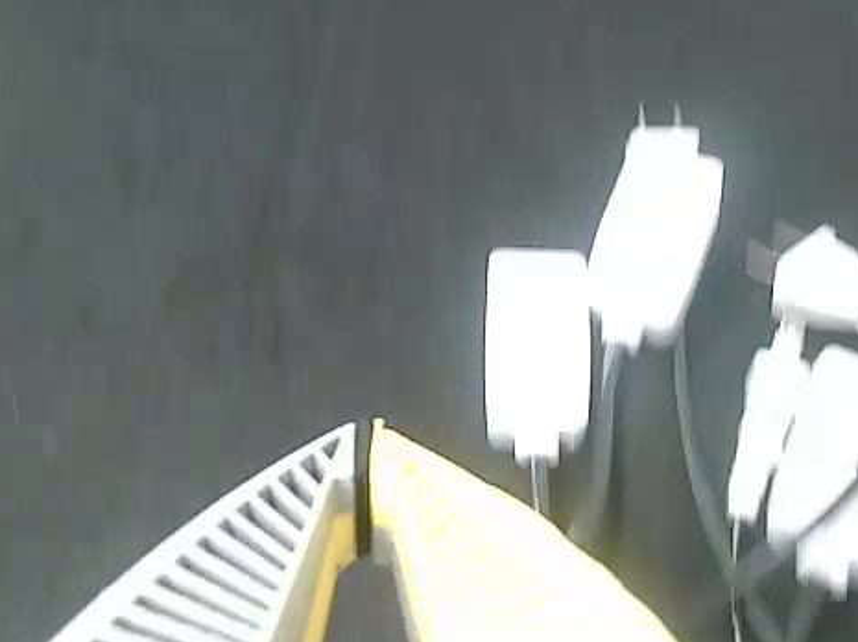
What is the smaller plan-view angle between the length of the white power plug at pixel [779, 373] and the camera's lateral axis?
63°

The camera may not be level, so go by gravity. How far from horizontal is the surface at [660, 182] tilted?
25°

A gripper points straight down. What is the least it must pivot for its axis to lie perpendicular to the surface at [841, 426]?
10°

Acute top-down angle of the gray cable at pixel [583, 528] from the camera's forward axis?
17°

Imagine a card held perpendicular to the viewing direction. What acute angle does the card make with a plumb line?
59°

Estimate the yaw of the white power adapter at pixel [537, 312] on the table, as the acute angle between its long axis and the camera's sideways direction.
84°

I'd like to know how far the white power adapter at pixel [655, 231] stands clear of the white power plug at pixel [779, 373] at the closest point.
2.3 centimeters

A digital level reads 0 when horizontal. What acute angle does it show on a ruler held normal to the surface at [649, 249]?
80°

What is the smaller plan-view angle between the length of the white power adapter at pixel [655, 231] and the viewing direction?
21°

